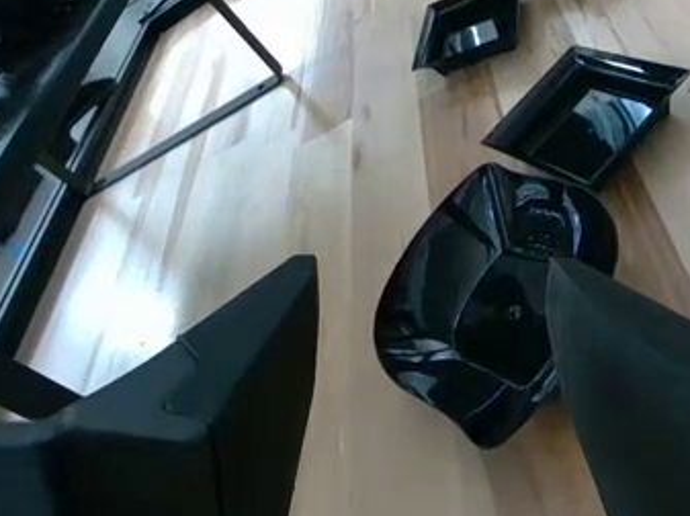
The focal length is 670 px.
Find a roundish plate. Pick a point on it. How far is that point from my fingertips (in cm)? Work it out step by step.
Where the fingertips would meet: at (445, 295), depth ≈ 11.0 cm
Roundish plate: at (492, 295), depth ≈ 23.8 cm
Ahead = object depth - fingertip depth = 23.8 - 11.0 = 12.8 cm
Right of the fingertips ≈ 2.9 cm
Down from the fingertips ≈ 2.3 cm
Straight-line distance = √(ahead² + right² + down²) = √(12.8² + 2.9² + 2.3²) = 13.3 cm
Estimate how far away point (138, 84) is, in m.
0.727
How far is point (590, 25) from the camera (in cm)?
33.1
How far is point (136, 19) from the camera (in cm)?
84.4
